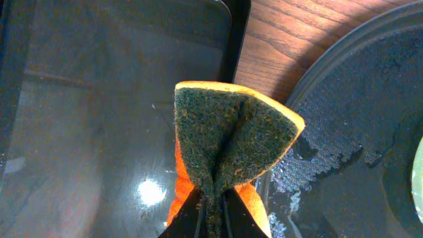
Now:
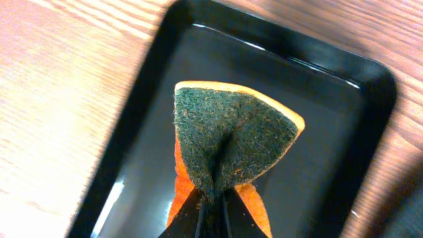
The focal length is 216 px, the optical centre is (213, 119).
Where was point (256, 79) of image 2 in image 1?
[121, 11]
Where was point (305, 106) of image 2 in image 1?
[180, 33]
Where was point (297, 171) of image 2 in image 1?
hidden
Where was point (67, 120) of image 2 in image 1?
out of view
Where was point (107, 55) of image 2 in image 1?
out of view
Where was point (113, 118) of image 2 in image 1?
out of view
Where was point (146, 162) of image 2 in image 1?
[14, 127]
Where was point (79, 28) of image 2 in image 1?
out of view
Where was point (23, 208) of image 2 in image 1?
out of view
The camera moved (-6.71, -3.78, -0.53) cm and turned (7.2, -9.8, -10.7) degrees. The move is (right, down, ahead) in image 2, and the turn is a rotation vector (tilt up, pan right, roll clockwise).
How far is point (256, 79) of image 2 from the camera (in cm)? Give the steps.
In image 1: (121, 11)
Lens distortion: small
Corrected for the turn = (121, 11) rotated by (-7.2, 9.8, 10.7) degrees = (182, 37)
Shift in x = 182 - 256 = -74 px
Pixels from centre = 182 - 213 = -31 px
Depth = (focal length × move right - pixels from centre × move ahead) / shift = (216 × (-6.71) - (-31) × (-0.53)) / (-74) = (-1449.36 - 16.43) / (-74) = -1465.79 / (-74) = 19.8 cm
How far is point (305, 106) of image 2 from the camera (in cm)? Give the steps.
In image 1: (180, 33)
Lens distortion: small
Corrected for the turn = (180, 33) rotated by (-7.2, 9.8, 10.7) degrees = (231, 62)
Shift in x = 231 - 305 = -74 px
Pixels from centre = 231 - 213 = 18 px
Depth = (focal length × move right - pixels from centre × move ahead) / shift = (216 × (-6.71) - 18 × (-0.53)) / (-74) = (-1449.36 - (-9.54)) / (-74) = -1439.82 / (-74) = 19.5 cm
